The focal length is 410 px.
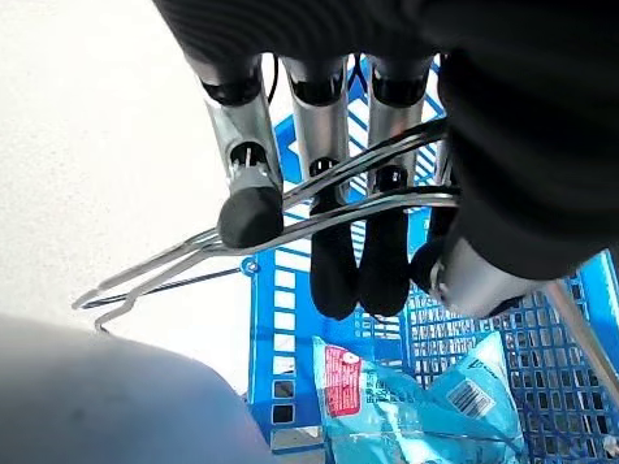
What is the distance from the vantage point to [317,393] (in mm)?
365

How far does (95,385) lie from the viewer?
0.124 meters

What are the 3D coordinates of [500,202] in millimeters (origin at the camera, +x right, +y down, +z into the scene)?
(31, -5, 66)

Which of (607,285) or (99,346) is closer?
(99,346)

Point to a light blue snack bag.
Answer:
(421,433)

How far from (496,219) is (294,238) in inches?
2.65

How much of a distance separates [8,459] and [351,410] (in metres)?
0.298

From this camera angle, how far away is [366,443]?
0.336 meters

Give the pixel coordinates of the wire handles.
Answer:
(334, 219)

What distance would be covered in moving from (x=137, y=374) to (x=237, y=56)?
0.109 m

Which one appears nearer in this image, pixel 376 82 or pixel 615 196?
pixel 615 196

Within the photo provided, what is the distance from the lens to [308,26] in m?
0.074

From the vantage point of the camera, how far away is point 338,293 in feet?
0.448

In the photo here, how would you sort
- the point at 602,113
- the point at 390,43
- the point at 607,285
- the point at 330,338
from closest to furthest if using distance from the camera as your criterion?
the point at 602,113 → the point at 390,43 → the point at 607,285 → the point at 330,338

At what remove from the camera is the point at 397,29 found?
0.068m

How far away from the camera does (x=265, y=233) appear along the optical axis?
108 mm

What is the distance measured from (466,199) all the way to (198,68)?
6.6 centimetres

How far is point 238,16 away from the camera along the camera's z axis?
7.4cm

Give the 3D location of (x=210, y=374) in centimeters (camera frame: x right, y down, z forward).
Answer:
(-4.3, 6.2, 17.0)
